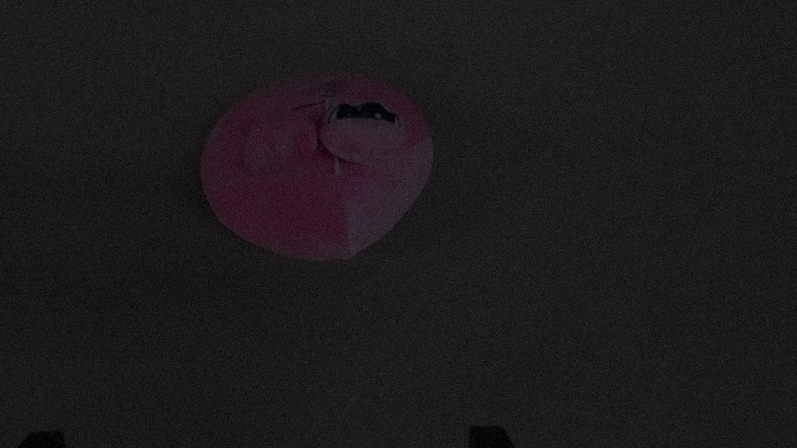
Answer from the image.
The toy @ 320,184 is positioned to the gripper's right.
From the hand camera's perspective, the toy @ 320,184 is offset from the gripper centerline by 0.029 meters up.
